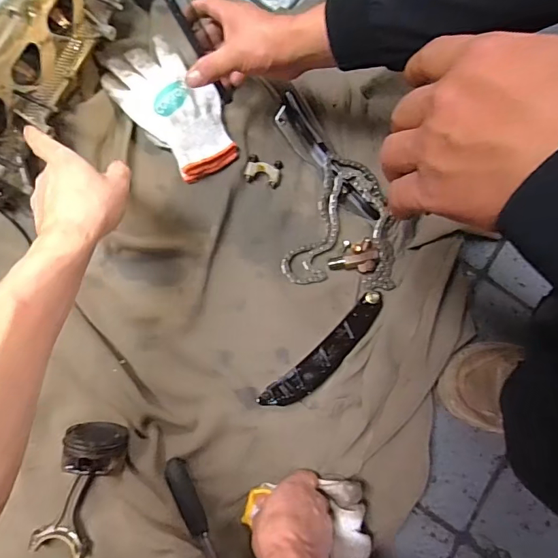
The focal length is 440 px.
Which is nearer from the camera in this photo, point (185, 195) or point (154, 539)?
point (154, 539)

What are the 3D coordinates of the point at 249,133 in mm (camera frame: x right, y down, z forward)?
(-41, -202, 618)

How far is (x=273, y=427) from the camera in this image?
0.560 metres

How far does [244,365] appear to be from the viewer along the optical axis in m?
0.573

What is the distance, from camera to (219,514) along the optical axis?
1.730ft

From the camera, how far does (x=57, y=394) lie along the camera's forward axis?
0.530m

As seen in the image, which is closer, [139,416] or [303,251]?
[139,416]

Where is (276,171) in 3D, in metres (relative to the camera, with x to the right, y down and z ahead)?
(-0.003, -0.148, 0.610)

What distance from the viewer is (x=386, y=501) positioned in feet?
1.811

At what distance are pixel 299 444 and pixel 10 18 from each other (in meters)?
0.568

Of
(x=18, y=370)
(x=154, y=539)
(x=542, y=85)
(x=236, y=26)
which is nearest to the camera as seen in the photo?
(x=542, y=85)

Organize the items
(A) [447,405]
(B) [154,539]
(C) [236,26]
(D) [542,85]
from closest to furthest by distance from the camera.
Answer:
(D) [542,85]
(C) [236,26]
(B) [154,539]
(A) [447,405]

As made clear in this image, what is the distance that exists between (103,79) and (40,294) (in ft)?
1.274

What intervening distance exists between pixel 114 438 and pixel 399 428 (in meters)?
0.342

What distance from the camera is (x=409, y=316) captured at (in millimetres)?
582

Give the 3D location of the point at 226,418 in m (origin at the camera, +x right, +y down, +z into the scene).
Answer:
(-0.066, 0.175, 0.556)

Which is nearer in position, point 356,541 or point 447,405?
point 356,541

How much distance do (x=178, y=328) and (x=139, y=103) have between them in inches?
11.71

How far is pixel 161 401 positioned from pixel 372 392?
0.264 metres

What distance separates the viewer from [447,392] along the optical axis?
1.875 feet

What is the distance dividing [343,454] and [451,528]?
6.51 inches

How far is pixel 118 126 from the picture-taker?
60.6 cm

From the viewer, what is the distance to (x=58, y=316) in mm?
344
